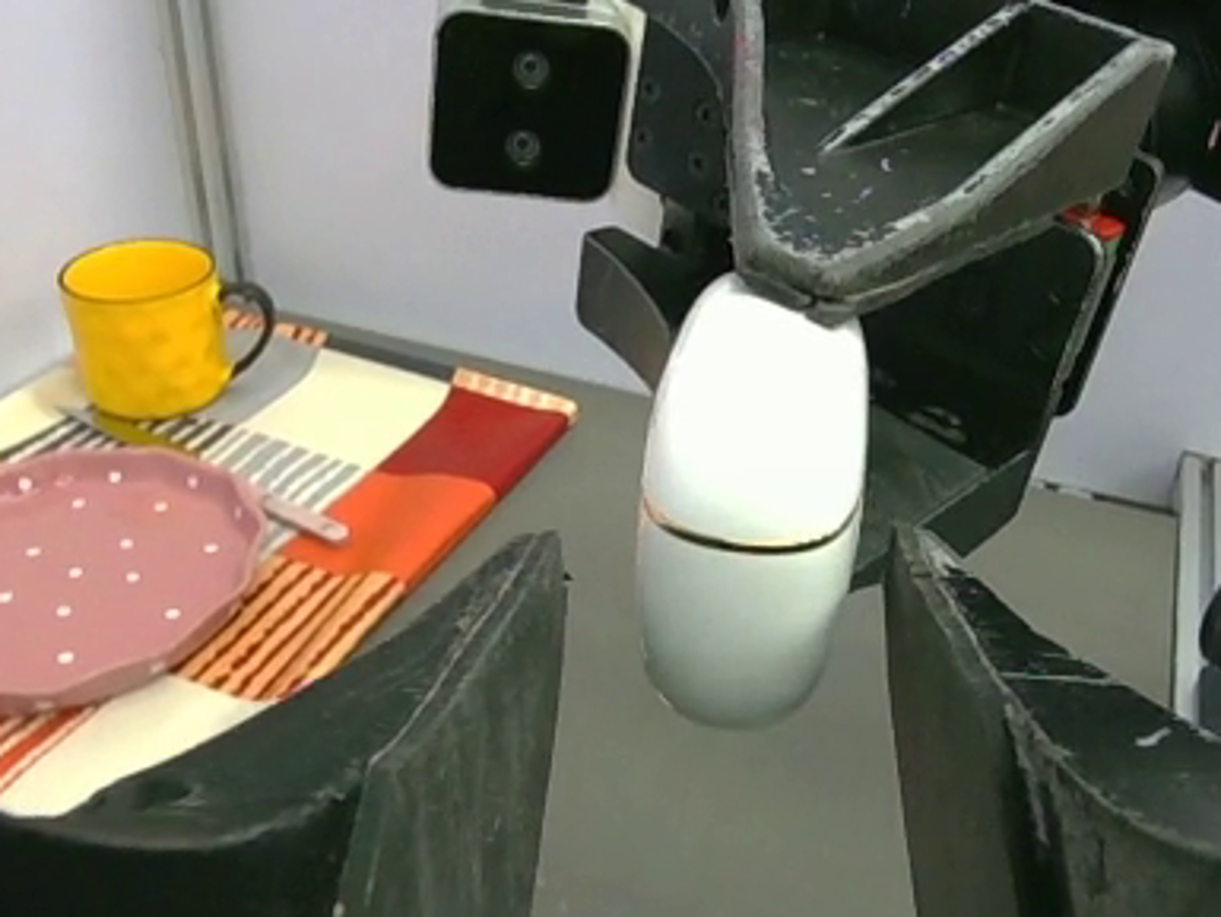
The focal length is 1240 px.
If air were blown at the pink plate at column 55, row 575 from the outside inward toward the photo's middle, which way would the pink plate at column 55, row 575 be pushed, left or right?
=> Right.
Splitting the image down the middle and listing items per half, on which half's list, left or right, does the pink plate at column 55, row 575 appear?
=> Left.
